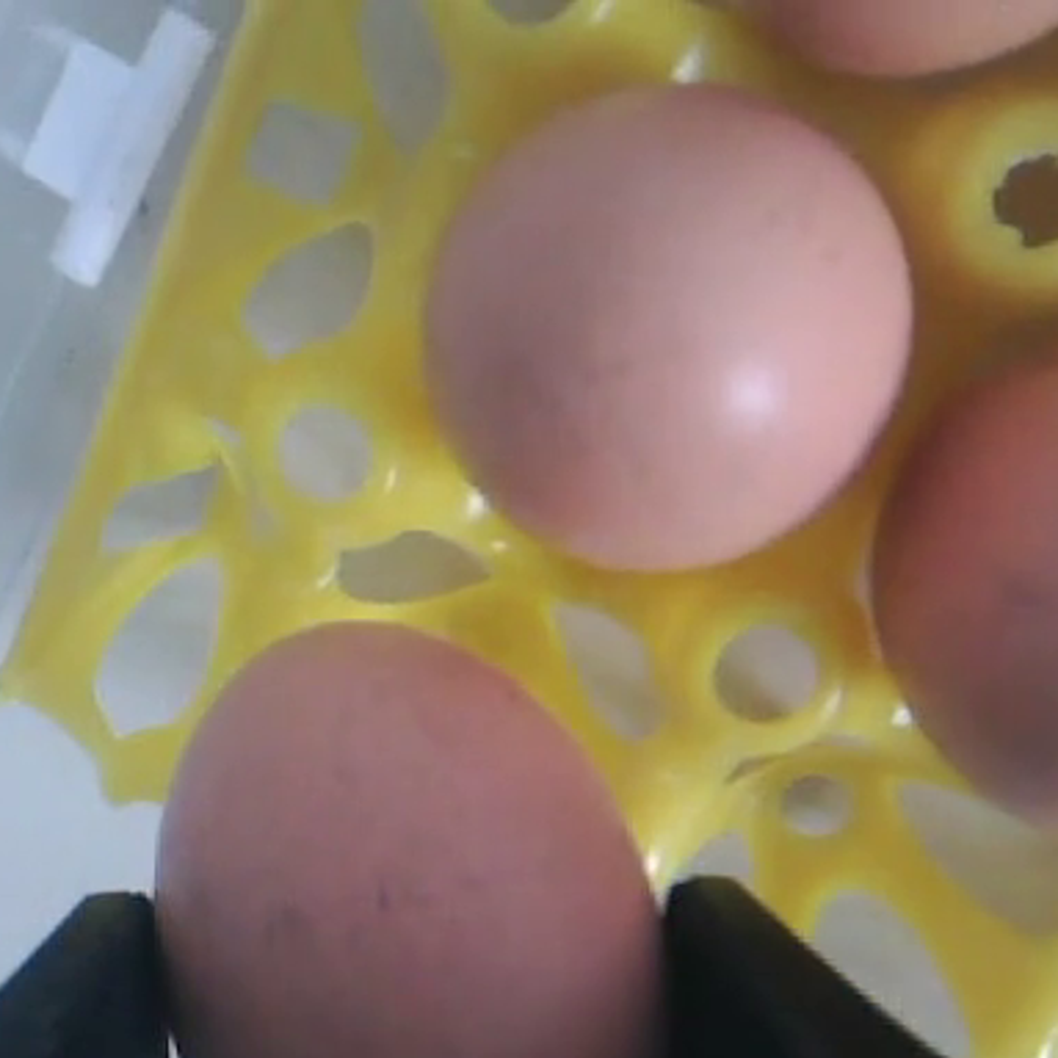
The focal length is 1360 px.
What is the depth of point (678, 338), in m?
0.102
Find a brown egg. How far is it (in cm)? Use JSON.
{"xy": [404, 899], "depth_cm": 10.0}
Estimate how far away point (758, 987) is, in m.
0.095
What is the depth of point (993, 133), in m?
0.115
